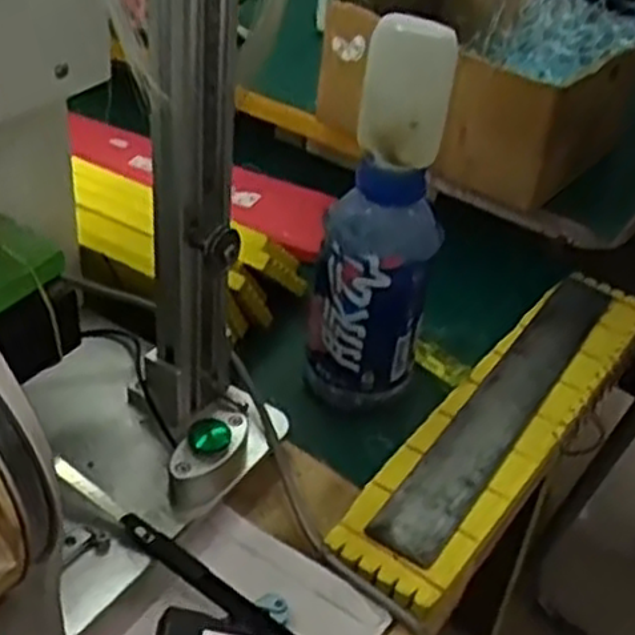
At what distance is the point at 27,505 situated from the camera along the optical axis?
0.310m

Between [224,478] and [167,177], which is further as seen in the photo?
[224,478]

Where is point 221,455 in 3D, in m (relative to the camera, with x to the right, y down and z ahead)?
(-0.051, 0.074, 0.486)

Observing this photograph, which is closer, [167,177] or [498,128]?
[167,177]

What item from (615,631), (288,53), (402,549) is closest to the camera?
(402,549)

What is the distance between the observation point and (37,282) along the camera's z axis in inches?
17.76

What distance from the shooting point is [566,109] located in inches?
23.60

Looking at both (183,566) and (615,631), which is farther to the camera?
(615,631)

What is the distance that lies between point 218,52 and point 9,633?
0.275 metres

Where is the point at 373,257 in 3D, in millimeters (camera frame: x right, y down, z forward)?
(31, -33, 510)

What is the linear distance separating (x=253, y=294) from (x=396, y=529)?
190 mm

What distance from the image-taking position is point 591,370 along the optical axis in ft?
2.029

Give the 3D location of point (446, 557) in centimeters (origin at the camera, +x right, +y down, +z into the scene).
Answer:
(7.0, 12.9, 48.9)

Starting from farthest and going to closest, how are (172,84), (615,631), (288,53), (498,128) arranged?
(615,631) > (288,53) > (498,128) > (172,84)

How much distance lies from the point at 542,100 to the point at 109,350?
31.5cm

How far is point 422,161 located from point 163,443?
215mm

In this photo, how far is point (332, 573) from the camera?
0.477 m

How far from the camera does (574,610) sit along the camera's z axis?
1.321m

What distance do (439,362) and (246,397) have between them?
0.141 metres

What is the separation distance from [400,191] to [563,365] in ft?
0.633

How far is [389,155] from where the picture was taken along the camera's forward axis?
1.635 feet

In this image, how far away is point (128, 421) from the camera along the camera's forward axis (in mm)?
529

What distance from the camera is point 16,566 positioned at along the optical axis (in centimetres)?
31.6
